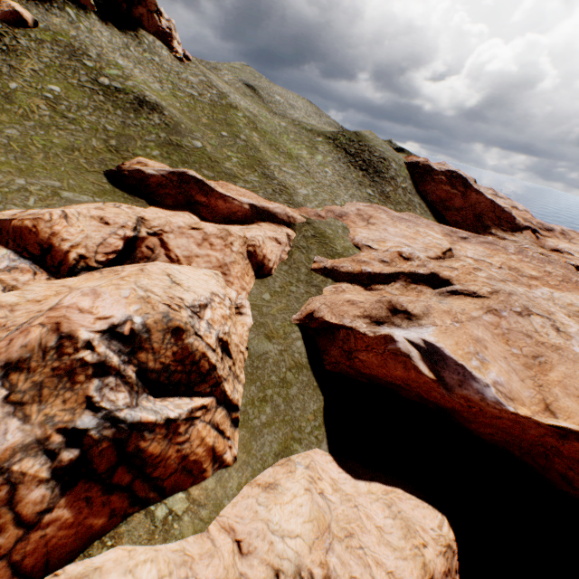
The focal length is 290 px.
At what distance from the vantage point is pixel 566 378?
791 inches

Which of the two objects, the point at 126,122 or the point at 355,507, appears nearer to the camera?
the point at 355,507

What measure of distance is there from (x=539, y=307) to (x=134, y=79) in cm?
5324

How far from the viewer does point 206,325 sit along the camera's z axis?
15.1 meters

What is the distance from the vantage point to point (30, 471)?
926 cm

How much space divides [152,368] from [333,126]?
84257 millimetres

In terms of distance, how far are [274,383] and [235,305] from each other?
651cm

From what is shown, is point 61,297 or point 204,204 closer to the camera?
point 61,297

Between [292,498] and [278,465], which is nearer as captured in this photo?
[292,498]

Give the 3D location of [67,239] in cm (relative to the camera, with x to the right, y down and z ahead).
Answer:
(-1325, -299, 1727)

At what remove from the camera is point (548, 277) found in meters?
36.8

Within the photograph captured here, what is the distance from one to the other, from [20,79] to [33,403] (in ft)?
118

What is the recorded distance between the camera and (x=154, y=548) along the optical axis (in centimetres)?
1098

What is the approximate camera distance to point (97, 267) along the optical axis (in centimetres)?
1806

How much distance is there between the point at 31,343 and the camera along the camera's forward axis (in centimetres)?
1104

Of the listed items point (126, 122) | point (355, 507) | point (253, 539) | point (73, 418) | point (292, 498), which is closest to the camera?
point (73, 418)

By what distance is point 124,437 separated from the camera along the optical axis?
1061 cm

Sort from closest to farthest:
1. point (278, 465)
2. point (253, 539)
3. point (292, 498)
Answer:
point (253, 539)
point (292, 498)
point (278, 465)

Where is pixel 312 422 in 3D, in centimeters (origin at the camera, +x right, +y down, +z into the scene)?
(145, 836, 1814)

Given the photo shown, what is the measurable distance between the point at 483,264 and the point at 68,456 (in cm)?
4328

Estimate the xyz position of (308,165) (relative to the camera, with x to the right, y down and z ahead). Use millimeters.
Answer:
(2835, -19014, 44250)

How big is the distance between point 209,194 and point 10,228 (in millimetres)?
14449

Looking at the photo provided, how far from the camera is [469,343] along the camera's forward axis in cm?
1911
